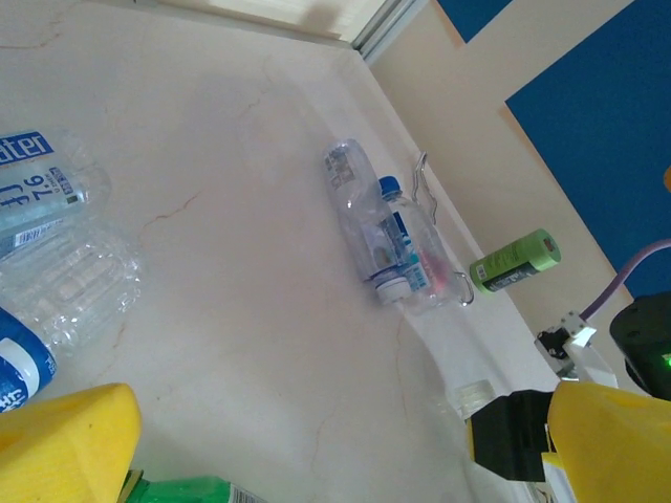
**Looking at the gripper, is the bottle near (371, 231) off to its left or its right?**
Horizontally, the bottle near (371, 231) is offset from the gripper to the right.

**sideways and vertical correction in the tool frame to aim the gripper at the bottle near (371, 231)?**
The sideways and vertical offset from the gripper's axis to the bottle near (371, 231) is 34 millimeters right and 100 millimeters down.

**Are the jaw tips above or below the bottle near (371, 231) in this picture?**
In the picture, the jaw tips are below the bottle near (371, 231).

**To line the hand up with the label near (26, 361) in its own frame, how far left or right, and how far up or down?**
The sideways and vertical offset from the gripper's axis to the label near (26, 361) is 145 millimeters left and 55 millimeters down.

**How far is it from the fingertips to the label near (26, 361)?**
The label near (26, 361) lies roughly 173 millimeters from the fingertips.

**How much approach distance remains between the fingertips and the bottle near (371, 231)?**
The remaining forward travel before the fingers are even with the bottle near (371, 231) is 338 millimeters.

